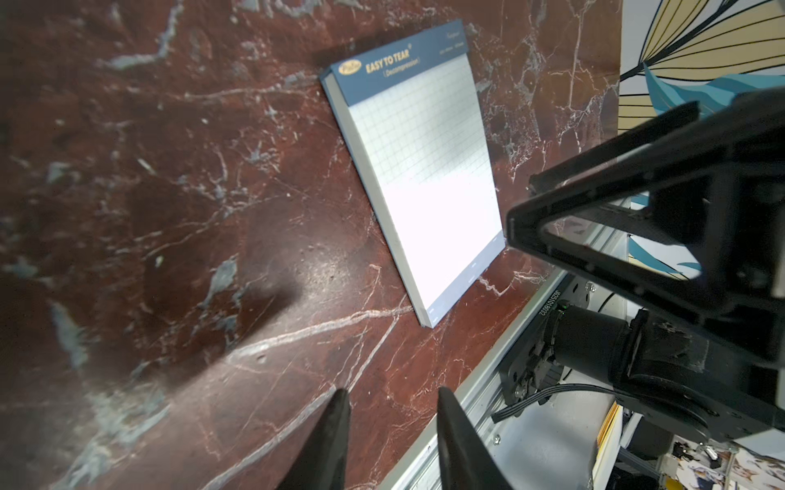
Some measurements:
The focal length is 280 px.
need to line the fingers up with the white page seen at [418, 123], which way, left or right?
Answer:
right
Is the dark blue header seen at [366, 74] on the left or right of the gripper as seen in the photo?
Answer:
left
Does the TCP fall short of the white page after 200 mm along its heading? Yes or no?
Answer:
no
As viewed from the wrist camera, by how much is the dark blue header above or below the gripper's line (millimeters)? A rough figure will do.
Answer:
96 mm up
Up or down from the gripper's aim in the wrist cam: how far to the white page (millimeters)? A rough figure will do.
Answer:
76 mm up
